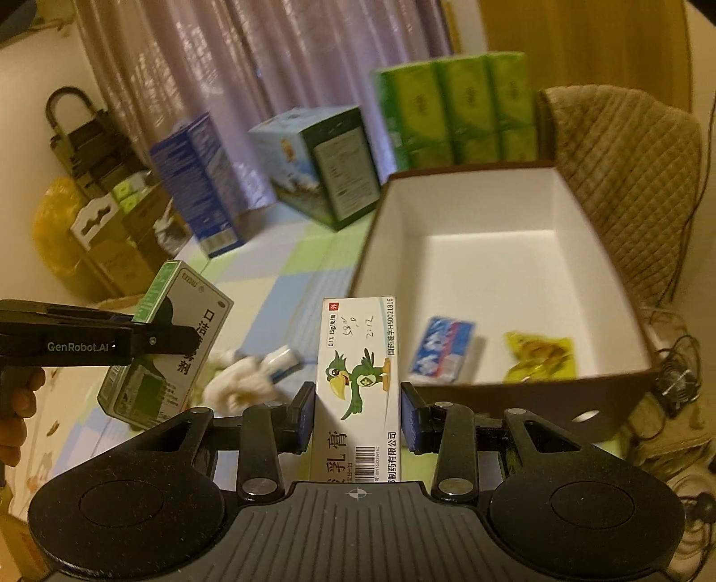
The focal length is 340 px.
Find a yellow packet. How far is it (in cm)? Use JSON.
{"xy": [539, 354], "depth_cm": 30.4}
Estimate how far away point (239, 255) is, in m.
0.659
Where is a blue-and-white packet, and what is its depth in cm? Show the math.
Location: (443, 349)
Endpoints: (419, 343), (464, 360)
Apparent span = √((464 - 419)² + (360 - 343)²) = 48 px
True span ≈ 4.9 cm
Distance from the camera = focal length · true span / apparent span = 340 · 4.9 / 48 = 34.7 cm
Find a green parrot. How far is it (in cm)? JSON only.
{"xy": [358, 381], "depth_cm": 13.7}
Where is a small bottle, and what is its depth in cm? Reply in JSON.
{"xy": [282, 361], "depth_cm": 40.0}
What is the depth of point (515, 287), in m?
0.401
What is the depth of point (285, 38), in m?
1.089
